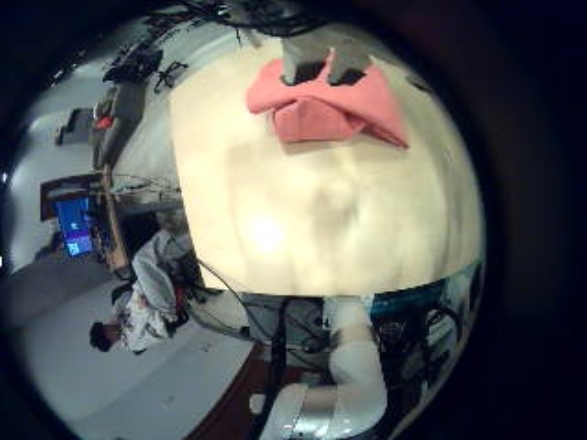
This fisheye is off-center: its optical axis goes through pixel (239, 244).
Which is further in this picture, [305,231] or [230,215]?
[230,215]

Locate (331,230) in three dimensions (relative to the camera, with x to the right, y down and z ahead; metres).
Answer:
(0.178, -0.027, 0.238)

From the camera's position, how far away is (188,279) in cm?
144.4

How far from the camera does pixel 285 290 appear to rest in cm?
32.0

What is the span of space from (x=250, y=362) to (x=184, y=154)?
69.48 inches

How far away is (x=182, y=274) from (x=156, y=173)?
141.4 cm

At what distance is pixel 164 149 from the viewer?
55.70 inches

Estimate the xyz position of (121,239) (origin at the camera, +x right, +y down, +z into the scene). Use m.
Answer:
(-0.793, -0.031, 0.742)

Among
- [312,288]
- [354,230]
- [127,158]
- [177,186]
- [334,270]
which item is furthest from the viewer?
[127,158]

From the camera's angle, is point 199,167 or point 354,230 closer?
point 354,230

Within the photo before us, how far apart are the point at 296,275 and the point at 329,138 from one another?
0.936ft

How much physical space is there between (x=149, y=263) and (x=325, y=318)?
38.71 inches

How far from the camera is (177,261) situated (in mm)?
1029

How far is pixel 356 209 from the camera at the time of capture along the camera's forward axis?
0.20 m

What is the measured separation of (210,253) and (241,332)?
1560mm

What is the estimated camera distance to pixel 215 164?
0.32m

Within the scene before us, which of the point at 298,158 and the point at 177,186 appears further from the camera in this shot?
the point at 177,186

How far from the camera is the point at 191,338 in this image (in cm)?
158.5

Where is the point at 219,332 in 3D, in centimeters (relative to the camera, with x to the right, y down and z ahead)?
(-28.3, 120.2, 164.0)

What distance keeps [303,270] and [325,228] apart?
0.339 ft

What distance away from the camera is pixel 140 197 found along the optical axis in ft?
6.28

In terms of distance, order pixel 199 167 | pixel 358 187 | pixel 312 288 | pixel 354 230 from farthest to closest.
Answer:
pixel 199 167
pixel 312 288
pixel 354 230
pixel 358 187

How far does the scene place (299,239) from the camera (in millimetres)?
273
